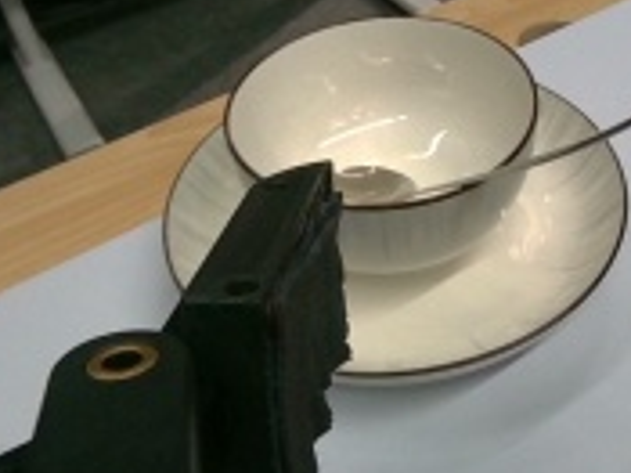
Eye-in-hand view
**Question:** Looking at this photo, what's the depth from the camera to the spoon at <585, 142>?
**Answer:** Roughly 12.2 inches.

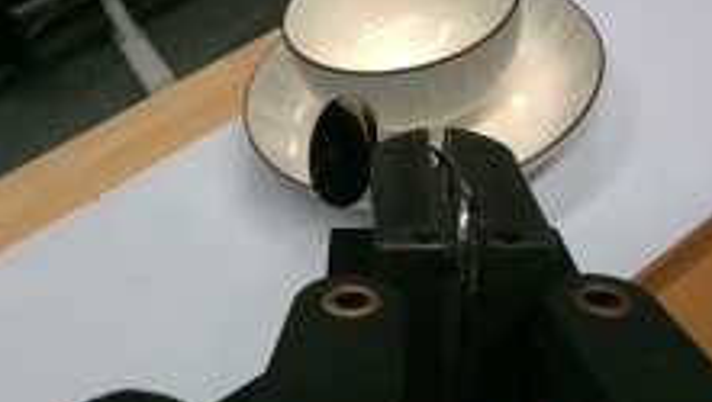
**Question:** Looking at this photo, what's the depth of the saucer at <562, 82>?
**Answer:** Roughly 13.6 inches.

